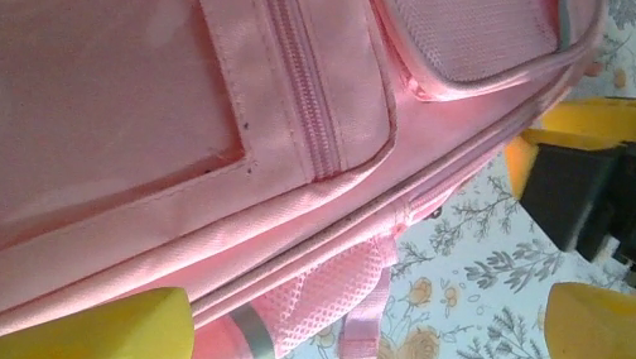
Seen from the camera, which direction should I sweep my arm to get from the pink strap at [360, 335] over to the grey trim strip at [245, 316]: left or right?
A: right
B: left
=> B
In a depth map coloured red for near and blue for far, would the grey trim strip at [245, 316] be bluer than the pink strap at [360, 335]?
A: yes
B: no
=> B
